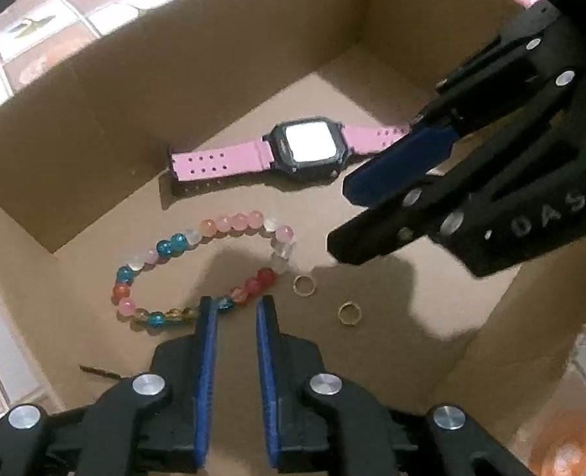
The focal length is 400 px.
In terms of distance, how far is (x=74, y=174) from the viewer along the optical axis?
0.190 m

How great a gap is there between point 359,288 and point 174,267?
0.106 meters

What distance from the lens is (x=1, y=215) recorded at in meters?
0.153

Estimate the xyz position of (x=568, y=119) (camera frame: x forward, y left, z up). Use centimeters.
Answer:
(8.0, -7.0, 2.7)

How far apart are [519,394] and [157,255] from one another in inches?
7.57

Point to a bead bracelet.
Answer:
(195,265)

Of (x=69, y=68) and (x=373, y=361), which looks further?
(x=373, y=361)

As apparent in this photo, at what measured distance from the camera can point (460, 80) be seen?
0.509 feet

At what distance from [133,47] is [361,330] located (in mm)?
188

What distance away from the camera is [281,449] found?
0.221ft

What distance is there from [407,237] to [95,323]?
0.167m

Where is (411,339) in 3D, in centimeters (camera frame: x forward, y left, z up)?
(21.7, -6.8, -5.8)

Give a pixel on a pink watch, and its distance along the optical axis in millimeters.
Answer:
(287, 150), 243 millimeters

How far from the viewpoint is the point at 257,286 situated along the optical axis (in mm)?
216

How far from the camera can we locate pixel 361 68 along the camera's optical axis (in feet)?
0.986

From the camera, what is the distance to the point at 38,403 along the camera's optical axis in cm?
18.2

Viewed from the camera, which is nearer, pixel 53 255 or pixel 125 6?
pixel 53 255

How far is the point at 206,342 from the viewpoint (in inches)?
3.83

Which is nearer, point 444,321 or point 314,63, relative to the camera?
point 444,321

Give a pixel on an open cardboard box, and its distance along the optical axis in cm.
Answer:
(51, 135), 16.1 cm
